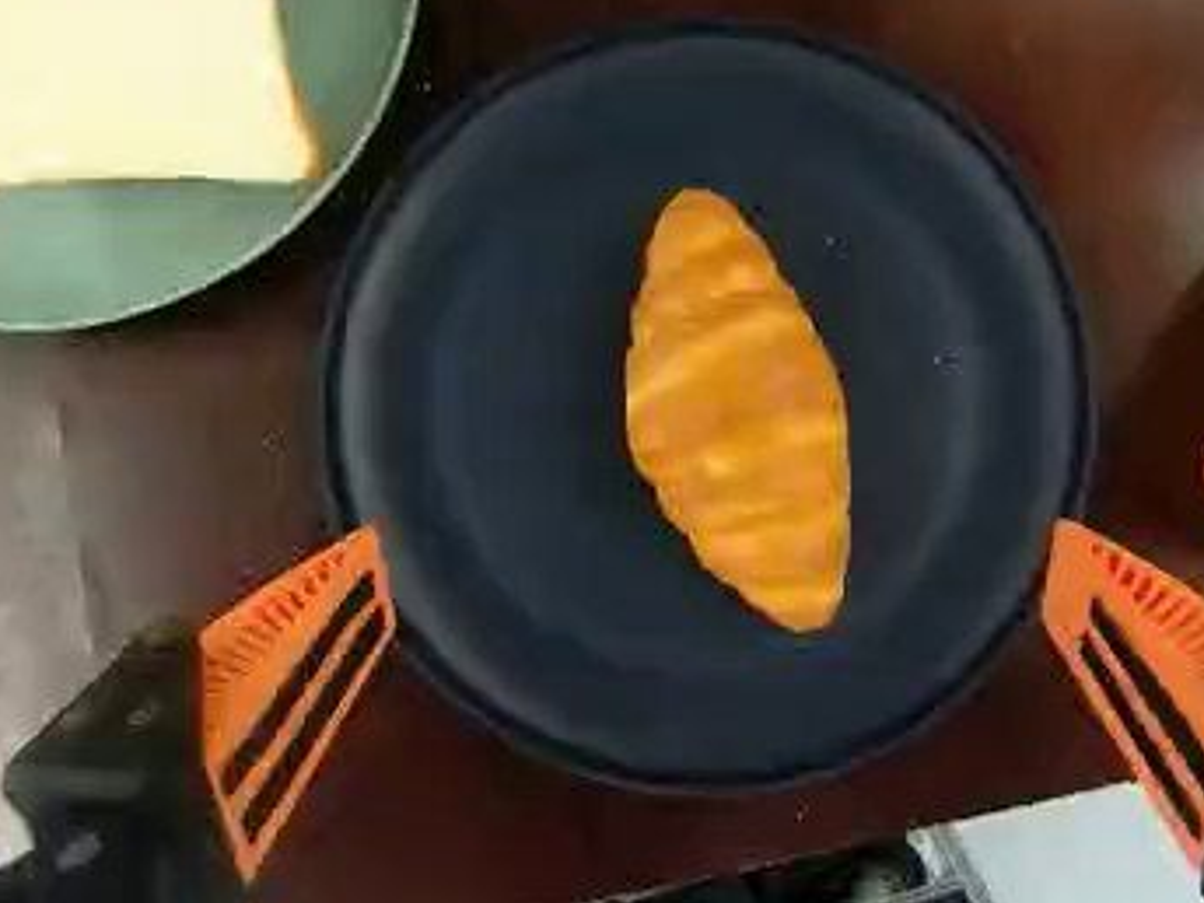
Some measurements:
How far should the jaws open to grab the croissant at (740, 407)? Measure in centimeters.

6.8 centimeters

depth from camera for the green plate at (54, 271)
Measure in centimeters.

29.3 centimeters

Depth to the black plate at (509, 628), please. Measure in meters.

0.280 meters

